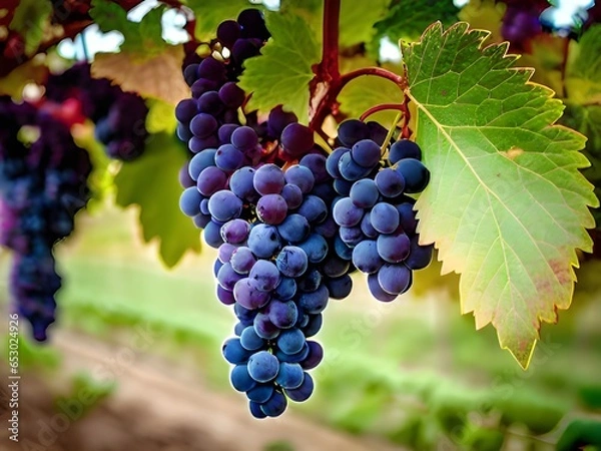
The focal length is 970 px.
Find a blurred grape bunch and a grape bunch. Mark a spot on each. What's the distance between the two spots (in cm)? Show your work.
Blurred grape bunch: at (103, 109), depth ≈ 70.8 cm
Grape bunch: at (283, 216), depth ≈ 44.7 cm
Difference across the image ≈ 15.9 cm
Depth difference = 70.8 - 44.7 = 26.1 cm
Total distance = sqrt(difference across the image^2 + depth difference^2) = sqrt(15.9^2 + 26.1^2) = 30.6 cm
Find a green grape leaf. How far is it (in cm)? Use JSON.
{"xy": [498, 181], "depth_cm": 44.2}
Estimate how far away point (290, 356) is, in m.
0.460
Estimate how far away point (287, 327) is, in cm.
45.3
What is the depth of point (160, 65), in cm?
59.8
